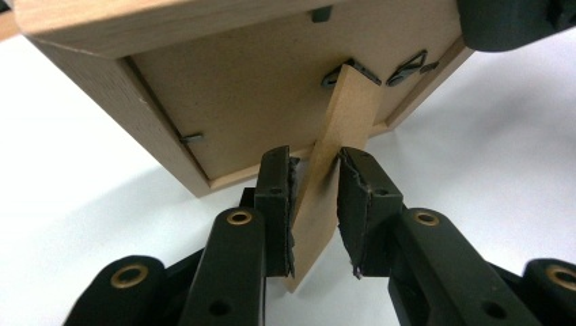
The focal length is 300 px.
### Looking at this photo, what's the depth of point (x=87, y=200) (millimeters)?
~156 millimeters

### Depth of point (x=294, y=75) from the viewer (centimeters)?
~9.9 centimeters

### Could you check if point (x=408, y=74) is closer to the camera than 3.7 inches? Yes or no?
No

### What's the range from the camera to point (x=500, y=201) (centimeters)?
~15.0 centimeters

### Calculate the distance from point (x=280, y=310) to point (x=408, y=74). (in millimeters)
~112 millimeters

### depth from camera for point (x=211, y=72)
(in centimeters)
~8.3 centimeters

